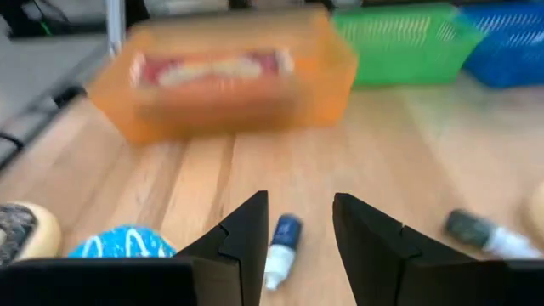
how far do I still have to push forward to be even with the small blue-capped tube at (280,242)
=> ~4.9 cm
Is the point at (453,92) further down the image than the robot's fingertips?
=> no
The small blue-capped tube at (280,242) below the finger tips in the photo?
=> yes
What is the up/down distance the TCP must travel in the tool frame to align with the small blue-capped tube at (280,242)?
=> 6.0 cm down
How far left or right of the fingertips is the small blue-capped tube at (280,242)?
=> 0.6 cm left
